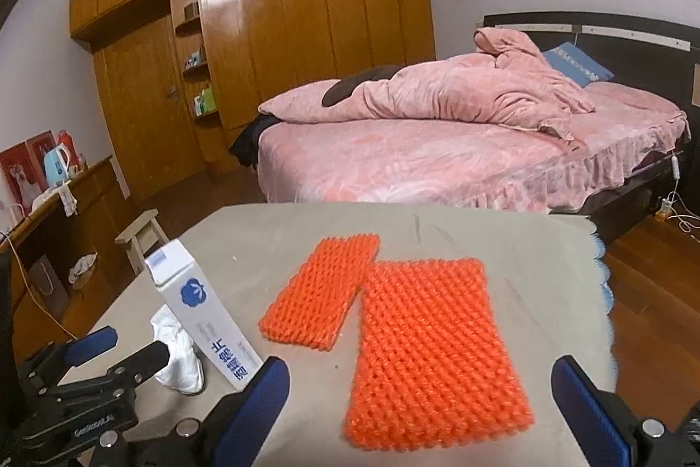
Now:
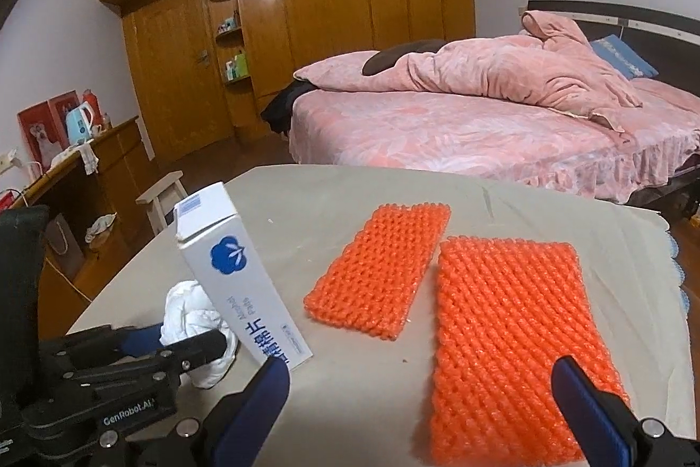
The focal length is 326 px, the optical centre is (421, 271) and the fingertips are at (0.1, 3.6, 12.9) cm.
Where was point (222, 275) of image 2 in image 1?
[190, 308]
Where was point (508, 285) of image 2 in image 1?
[418, 299]
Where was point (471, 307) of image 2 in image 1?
[385, 320]
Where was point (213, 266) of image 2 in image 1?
[183, 302]
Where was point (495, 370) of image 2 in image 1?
[401, 368]
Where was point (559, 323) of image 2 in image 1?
[461, 328]
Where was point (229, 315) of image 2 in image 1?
[198, 338]
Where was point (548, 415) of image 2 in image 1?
[440, 401]
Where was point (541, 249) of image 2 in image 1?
[449, 266]
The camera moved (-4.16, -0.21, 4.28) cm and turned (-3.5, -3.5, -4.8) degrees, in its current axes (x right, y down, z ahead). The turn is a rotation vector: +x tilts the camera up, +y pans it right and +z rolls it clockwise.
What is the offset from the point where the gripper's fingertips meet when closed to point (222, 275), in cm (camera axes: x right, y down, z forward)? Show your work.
Same point in image 1: (190, 308)
Lens distortion: too large to triangulate
Depth by eye ≈ 12.2 cm
Right of the camera ≈ -8.6 cm
Down from the camera ≈ 0.2 cm
From the fingertips = (right, down, depth) - fingertips = (-8.6, 0.2, 12.2) - (0.1, 3.6, 12.9) = (-8.7, -3.4, -0.7) cm
Would the fingertips close on that exact spot? no
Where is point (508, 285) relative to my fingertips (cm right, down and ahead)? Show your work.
Same point in image 1: (418, 299)
Lens distortion: small
Without the rotation = (418, 299) rotated by (3.5, 3.5, 4.8) degrees = (436, 280)
Disparity in x = 436 - 508 = -72 px
Pixels from centre = 436 - 421 = 15 px
Depth = (focal length · move right - pixels from centre · move ahead) / disparity = (326 · (-4.16) - 15 · 4.28) / (-72) = (-1356.16 - 64.2) / (-72) = -1420.36 / (-72) = 19.7 cm
Right of the camera ≈ 5.4 cm
Down from the camera ≈ 0.9 cm
From the fingertips = (right, down, depth) - fingertips = (5.4, 0.9, 19.7) - (0.1, 3.6, 12.9) = (5.3, -2.7, 6.8) cm
Would the fingertips close on that exact spot? no
